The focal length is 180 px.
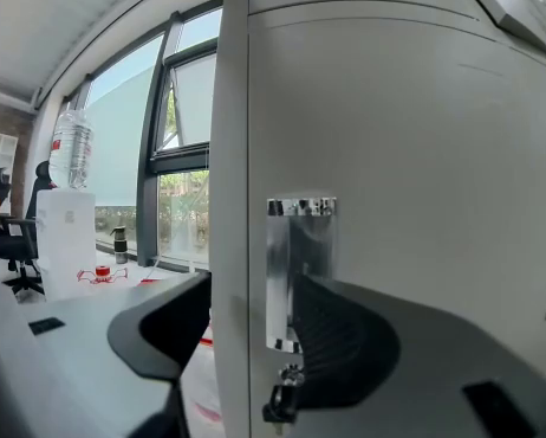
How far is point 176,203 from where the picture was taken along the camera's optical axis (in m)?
1.040

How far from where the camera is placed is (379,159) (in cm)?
9.7

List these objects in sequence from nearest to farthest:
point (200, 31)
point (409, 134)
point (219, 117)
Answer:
point (409, 134)
point (219, 117)
point (200, 31)

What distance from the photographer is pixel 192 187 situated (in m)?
1.001

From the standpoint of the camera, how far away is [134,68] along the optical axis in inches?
40.75

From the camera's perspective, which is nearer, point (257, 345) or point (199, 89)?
point (257, 345)

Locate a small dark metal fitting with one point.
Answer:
[281,399]

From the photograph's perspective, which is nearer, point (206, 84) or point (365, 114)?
point (365, 114)

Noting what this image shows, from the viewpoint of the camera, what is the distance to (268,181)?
0.111 metres

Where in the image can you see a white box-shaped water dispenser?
(64, 229)

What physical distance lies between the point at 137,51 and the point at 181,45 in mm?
691

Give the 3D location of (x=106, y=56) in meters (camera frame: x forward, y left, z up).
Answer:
(1.033, 1.978, 1.894)

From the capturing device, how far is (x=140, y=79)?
1016 mm

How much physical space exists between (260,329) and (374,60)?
20.5cm

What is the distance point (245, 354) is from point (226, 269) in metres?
0.070

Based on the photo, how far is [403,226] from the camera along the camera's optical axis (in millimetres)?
98

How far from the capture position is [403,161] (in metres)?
0.095

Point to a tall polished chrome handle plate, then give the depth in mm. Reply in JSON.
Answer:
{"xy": [300, 264], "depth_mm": 111}

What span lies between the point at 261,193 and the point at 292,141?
3.9 cm

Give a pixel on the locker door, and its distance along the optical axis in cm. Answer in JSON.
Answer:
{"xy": [401, 158], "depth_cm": 9.5}

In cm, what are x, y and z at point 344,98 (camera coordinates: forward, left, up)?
(9.7, -4.9, 7.6)
